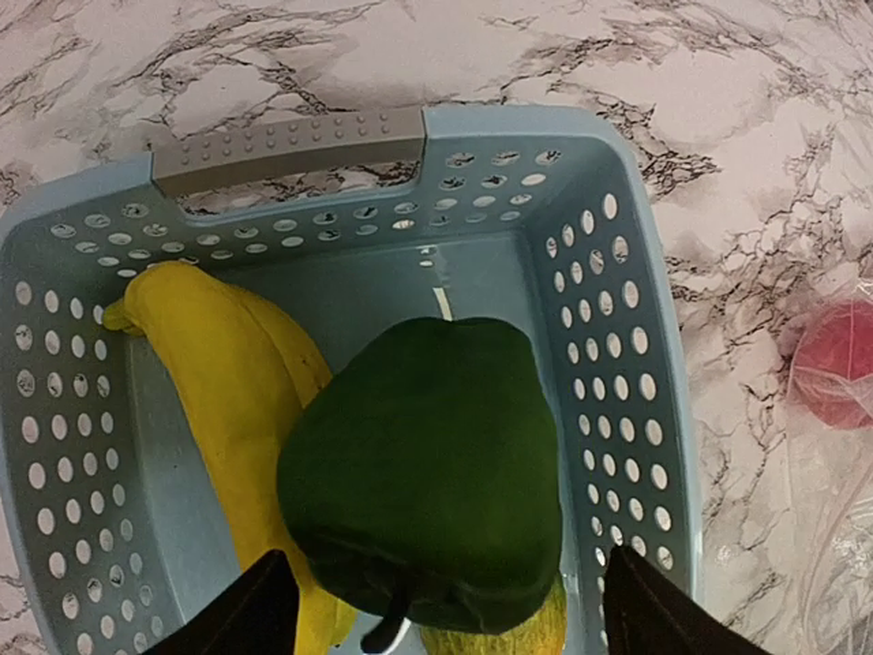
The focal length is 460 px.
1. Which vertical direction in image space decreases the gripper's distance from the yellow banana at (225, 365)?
Up.
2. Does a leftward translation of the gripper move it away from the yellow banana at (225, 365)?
No.
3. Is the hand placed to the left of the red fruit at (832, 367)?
Yes.
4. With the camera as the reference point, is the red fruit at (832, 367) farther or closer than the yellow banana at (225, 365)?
Farther.
